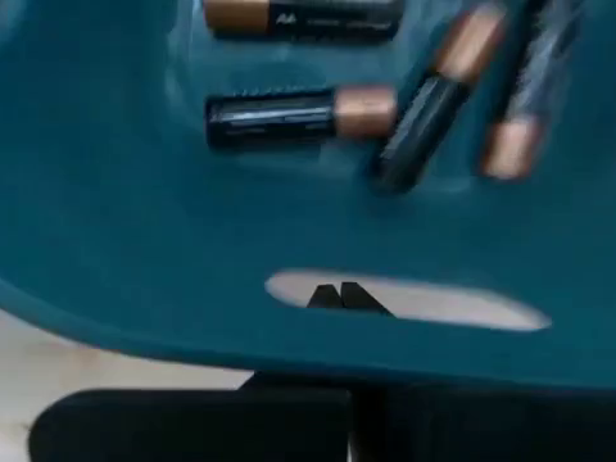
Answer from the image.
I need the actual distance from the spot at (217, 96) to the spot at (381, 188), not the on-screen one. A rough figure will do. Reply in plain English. Somewhere around 5 centimeters.
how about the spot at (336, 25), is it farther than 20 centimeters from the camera no
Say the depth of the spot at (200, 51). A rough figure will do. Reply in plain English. About 12 centimeters from the camera.
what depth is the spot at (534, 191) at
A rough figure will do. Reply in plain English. Around 13 centimeters.
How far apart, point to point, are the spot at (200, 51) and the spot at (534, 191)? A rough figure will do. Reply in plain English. About 11 centimeters apart.
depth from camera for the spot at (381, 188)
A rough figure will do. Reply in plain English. It's about 12 centimeters away.
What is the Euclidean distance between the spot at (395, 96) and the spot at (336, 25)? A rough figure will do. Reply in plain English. roughly 3 centimeters
